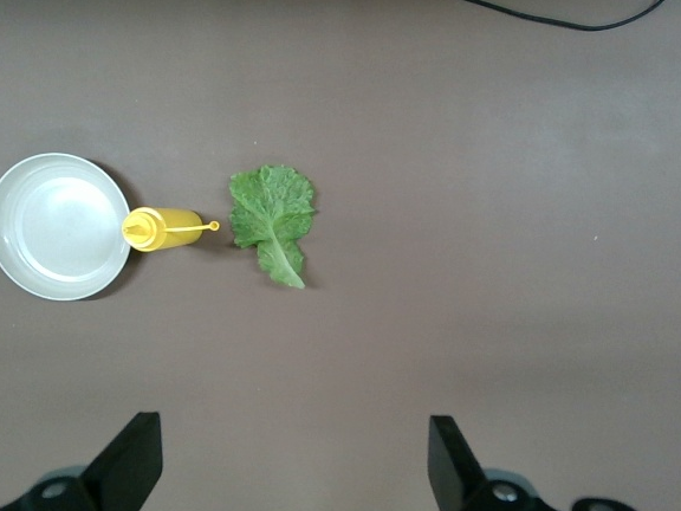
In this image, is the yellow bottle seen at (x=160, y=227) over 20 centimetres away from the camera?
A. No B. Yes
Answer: B. Yes
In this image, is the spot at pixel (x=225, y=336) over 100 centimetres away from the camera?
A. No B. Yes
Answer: A. No
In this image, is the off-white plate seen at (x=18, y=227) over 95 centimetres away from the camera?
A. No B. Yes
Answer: A. No
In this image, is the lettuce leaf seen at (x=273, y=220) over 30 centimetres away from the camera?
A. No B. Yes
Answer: B. Yes
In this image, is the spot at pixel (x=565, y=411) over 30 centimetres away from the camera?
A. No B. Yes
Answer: B. Yes
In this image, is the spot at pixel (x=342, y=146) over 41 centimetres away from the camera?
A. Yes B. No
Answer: A. Yes
